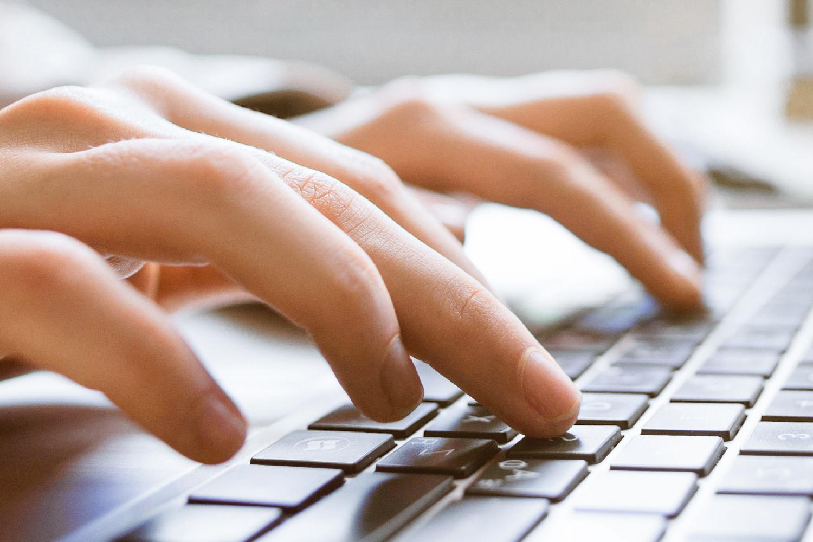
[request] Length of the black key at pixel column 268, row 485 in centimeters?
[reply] 1.5 cm.
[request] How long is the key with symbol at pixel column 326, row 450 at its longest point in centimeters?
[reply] 1.6 cm.
